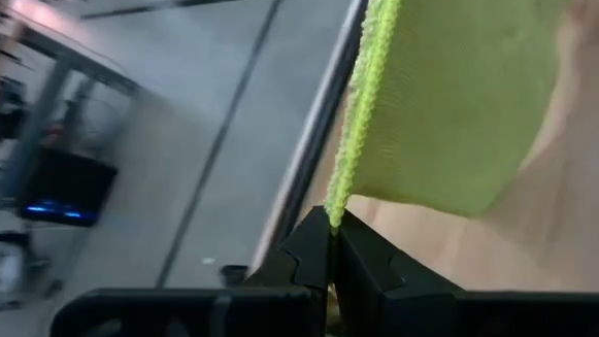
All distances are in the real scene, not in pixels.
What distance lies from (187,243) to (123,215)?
2.536 feet

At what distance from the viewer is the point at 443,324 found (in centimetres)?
3.9

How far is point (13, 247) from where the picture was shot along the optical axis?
2.989 metres

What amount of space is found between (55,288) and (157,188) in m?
1.313

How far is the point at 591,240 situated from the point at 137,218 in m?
2.391

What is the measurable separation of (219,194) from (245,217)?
0.862 feet

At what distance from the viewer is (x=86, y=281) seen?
7.803 ft

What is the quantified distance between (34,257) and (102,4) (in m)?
2.860

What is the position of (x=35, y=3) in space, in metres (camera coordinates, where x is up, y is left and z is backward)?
(1.528, 2.442, -3.082)

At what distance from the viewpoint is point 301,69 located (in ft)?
5.801

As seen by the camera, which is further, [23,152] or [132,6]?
[132,6]

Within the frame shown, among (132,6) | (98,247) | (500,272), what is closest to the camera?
(500,272)

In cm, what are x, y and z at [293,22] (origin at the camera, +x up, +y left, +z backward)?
(85.1, 3.5, -192.7)

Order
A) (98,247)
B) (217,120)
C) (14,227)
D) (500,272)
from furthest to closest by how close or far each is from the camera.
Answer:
(14,227) > (98,247) > (217,120) > (500,272)

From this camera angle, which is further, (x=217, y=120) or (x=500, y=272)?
(x=217, y=120)

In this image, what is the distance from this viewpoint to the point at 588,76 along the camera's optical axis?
0.292 metres

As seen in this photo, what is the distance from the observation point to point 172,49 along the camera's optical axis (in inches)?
105.59

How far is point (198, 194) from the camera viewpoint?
6.414 ft

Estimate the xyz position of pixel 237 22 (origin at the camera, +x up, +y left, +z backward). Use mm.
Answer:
(998, 420, -2264)

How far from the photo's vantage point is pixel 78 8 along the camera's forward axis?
11.451 feet

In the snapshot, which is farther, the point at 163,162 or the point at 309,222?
the point at 163,162

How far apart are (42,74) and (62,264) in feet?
4.975

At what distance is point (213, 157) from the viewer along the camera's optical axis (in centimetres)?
197.4
